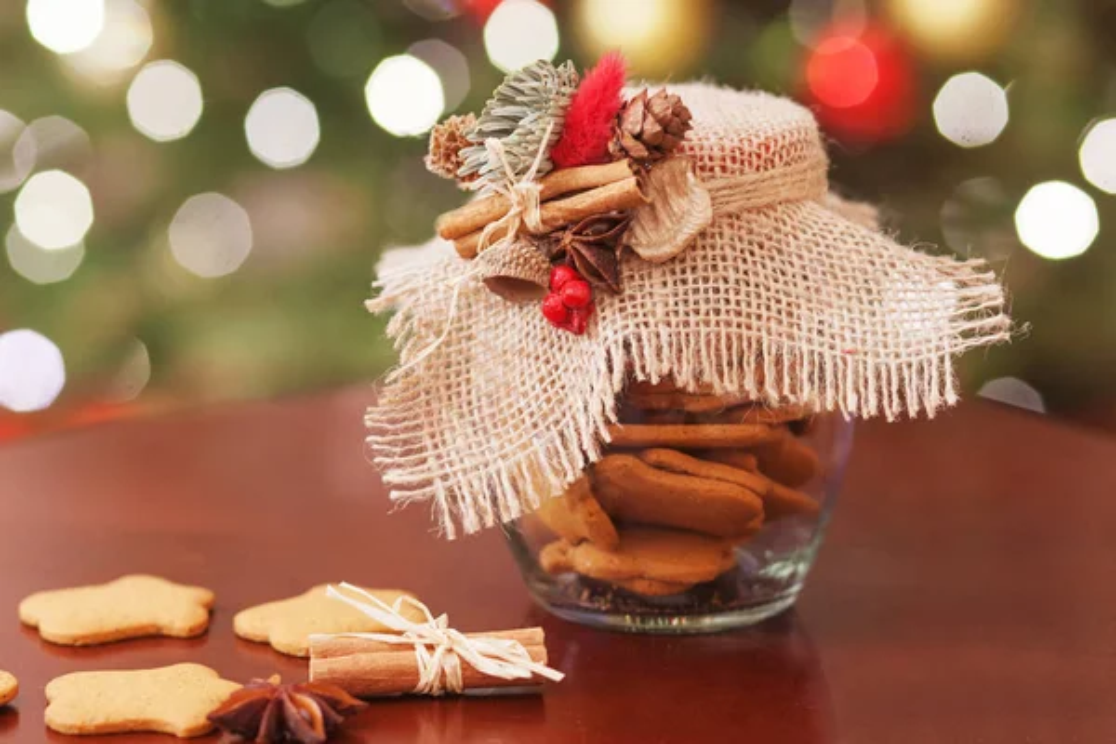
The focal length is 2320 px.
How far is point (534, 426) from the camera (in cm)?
72.5
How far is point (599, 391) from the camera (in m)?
0.708
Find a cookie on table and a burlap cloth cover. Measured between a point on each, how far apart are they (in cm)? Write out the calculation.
Cookie on table: pixel (118, 611), depth ≈ 75.5 cm
Burlap cloth cover: pixel (679, 324), depth ≈ 71.3 cm
Gap in the image plane ≈ 20.3 cm
Depth gap = 75.5 − 71.3 = 4.2 cm
Straight-line distance = √(gap in the image plane² + depth gap²) = √(20.3² + 4.2²) = 20.7 cm
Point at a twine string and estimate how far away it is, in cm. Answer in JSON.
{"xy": [508, 224], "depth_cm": 72.3}
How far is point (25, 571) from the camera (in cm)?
81.0
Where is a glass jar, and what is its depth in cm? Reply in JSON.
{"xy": [689, 516], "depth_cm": 73.0}
